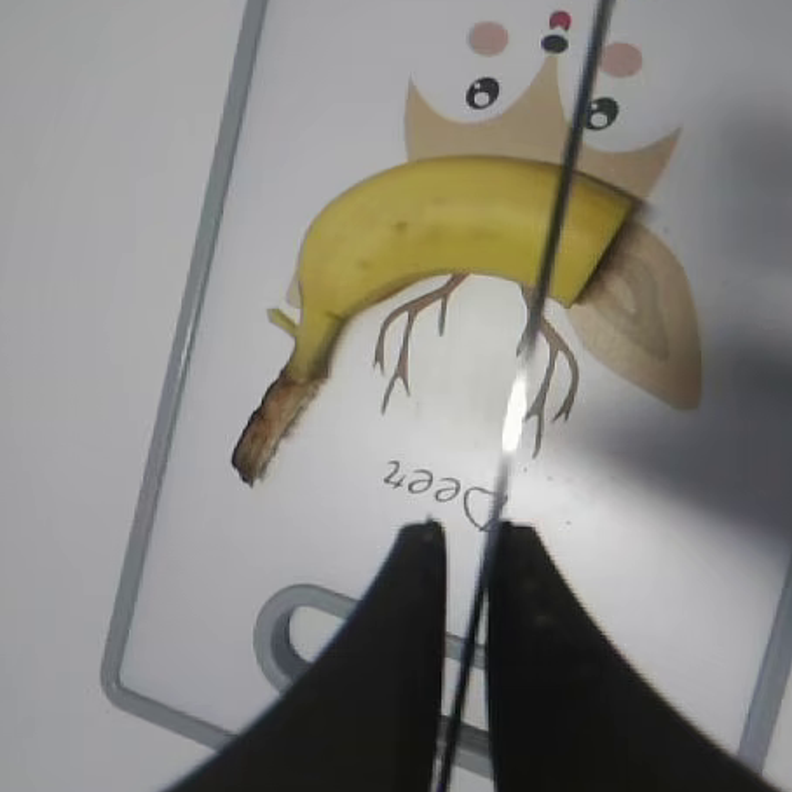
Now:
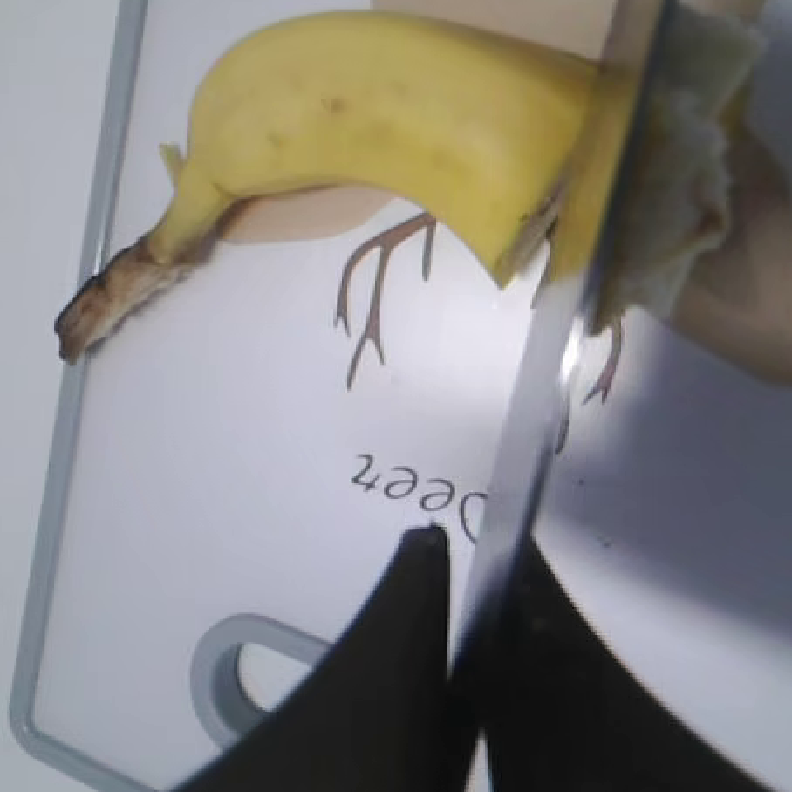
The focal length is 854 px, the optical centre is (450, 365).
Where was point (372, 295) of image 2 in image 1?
[401, 346]
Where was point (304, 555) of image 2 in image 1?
[346, 538]
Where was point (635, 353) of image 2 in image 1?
[587, 385]
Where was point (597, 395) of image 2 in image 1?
[561, 415]
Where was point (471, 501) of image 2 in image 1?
[472, 493]
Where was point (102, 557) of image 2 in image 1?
[185, 545]
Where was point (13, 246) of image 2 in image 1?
[122, 308]
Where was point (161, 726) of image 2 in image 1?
[228, 676]
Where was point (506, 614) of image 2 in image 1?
on the gripper
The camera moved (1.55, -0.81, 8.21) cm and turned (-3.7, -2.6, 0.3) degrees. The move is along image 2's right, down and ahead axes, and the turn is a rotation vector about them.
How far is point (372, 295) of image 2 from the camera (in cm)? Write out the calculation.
In image 1: (401, 346)
Lens distortion: small
Without the rotation = (401, 346) rotated by (3.7, 2.6, -0.3) degrees = (439, 291)
Disparity in x = 439 - 372 = 67 px
Pixels from centre = 439 - 450 = -11 px
Depth = (focal length * move right - pixels from centre * move ahead) / disparity = (854 * 1.55 - (-11) * 8.21) / 67 = (1323.7 - (-90.31)) / 67 = 1414.01 / 67 = 21.1 cm
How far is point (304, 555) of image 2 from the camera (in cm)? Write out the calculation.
In image 1: (346, 538)
Lens distortion: small
Without the rotation = (346, 538) rotated by (3.7, 2.6, -0.3) degrees = (387, 481)
Disparity in x = 387 - 304 = 83 px
Pixels from centre = 387 - 450 = -63 px
Depth = (focal length * move right - pixels from centre * move ahead) / disparity = (854 * 1.55 - (-63) * 8.21) / 83 = (1323.7 - (-517.23)) / 83 = 1840.93 / 83 = 22.2 cm
